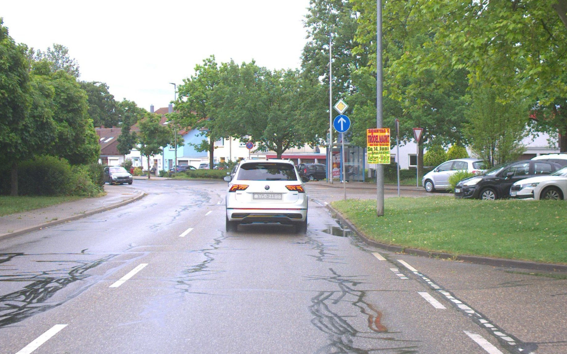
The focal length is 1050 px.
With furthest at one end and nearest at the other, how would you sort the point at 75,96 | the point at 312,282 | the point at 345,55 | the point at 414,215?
the point at 345,55, the point at 75,96, the point at 414,215, the point at 312,282

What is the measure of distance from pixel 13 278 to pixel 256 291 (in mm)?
3955

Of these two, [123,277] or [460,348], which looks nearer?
[460,348]

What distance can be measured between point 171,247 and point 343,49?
48835 mm

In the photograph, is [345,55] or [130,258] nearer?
[130,258]

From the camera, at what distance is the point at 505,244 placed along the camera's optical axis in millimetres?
17667

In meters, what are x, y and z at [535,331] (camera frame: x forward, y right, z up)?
(10.05, 2.41, -1.47)

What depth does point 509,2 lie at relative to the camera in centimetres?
2643

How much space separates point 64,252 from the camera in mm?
18475

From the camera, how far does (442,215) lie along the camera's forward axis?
2451cm

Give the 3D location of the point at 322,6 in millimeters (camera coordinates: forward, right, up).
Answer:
(70231, 2608, 11334)

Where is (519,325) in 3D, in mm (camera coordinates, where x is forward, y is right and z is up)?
(10412, 2338, -1468)

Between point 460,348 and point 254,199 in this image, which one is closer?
point 460,348

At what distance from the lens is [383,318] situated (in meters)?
10.7

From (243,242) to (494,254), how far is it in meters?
5.67

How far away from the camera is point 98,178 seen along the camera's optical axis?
46875 mm

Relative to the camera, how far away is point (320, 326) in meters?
10.1

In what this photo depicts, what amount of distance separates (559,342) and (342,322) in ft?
6.94

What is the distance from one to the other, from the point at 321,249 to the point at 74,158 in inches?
1090

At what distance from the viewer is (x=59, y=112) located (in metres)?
34.4

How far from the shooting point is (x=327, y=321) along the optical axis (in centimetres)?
1044

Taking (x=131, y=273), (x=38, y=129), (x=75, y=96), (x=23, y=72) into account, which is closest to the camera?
(x=131, y=273)

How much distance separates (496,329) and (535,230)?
8.78m
